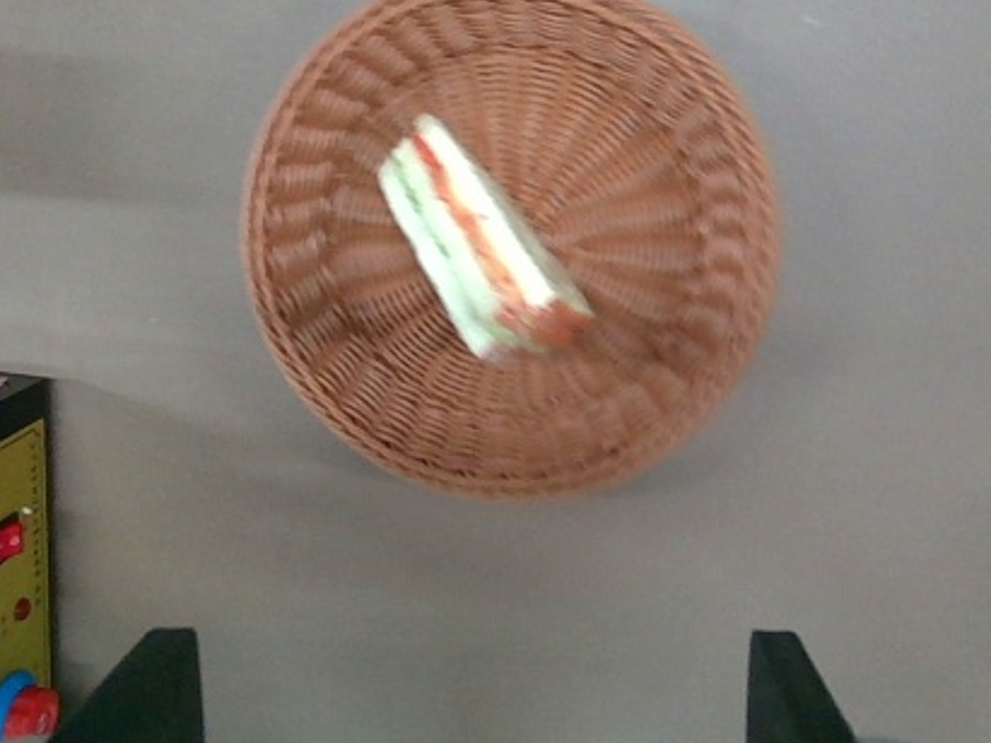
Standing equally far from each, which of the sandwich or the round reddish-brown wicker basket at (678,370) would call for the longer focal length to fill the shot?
the sandwich

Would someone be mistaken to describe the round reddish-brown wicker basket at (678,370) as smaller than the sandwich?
yes

